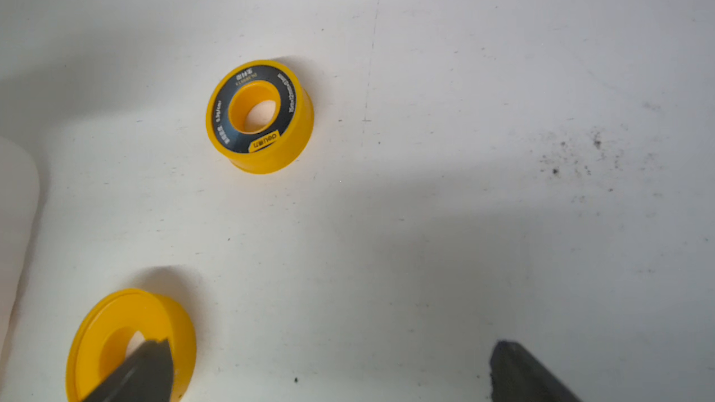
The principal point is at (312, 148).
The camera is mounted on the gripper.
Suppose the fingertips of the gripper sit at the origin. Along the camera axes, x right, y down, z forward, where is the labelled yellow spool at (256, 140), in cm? -3.3, -5.4, 9.4
